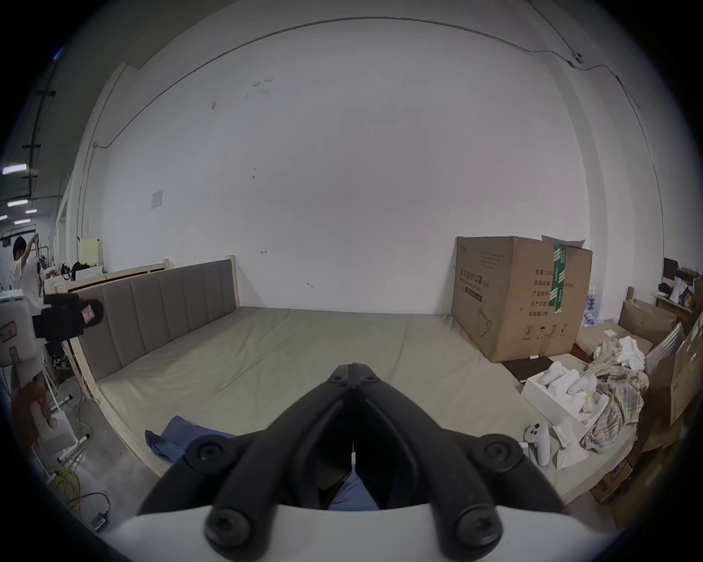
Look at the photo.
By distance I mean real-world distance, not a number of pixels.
- Euclidean point [512, 256]–point [335, 155]: 1.133 m
- real distance point [373, 163] to point [238, 308]: 1.356 m
- point [423, 251] observed depth: 1.208 m
- depth of point [512, 256]: 0.591 m
